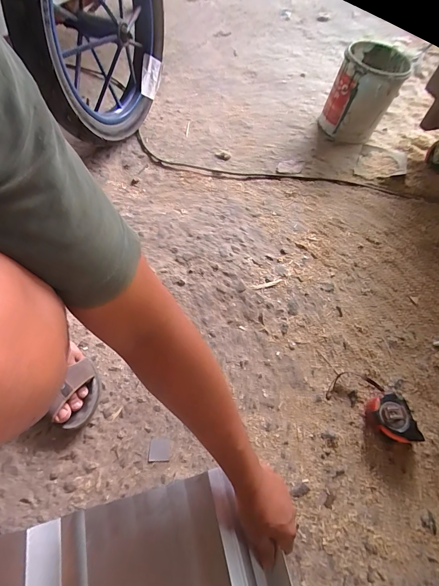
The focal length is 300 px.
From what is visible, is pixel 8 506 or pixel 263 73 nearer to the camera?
pixel 8 506

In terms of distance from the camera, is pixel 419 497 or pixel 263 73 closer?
pixel 419 497

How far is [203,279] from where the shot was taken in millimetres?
646

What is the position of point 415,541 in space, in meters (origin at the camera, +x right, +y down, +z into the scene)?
(0.292, 0.370, 0.441)

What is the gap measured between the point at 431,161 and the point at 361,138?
19.8cm

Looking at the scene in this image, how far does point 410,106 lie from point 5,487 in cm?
141.8

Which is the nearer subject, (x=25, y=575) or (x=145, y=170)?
(x=25, y=575)

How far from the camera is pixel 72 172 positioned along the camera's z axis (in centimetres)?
18.3

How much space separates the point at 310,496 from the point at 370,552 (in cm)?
10.4

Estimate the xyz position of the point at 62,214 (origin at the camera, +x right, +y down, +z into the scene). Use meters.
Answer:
(-0.092, -0.046, 0.174)

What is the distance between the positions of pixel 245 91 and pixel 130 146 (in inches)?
18.47

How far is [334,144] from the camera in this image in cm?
88.1

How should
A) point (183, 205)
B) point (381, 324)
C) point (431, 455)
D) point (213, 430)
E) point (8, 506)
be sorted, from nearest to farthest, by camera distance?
1. point (213, 430)
2. point (8, 506)
3. point (431, 455)
4. point (381, 324)
5. point (183, 205)

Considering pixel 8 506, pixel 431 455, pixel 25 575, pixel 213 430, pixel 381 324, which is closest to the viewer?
pixel 213 430

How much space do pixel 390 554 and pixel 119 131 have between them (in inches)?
39.75

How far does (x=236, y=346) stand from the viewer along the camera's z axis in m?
0.58

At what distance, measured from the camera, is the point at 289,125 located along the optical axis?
91.7 centimetres

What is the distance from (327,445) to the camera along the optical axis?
1.629 feet

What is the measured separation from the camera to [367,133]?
84.2 cm

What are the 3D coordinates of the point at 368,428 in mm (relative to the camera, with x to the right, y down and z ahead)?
(256, 233, 508)

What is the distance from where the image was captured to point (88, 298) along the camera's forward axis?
0.21 metres

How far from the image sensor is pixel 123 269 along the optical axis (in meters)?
0.22

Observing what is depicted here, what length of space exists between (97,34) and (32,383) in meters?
0.88
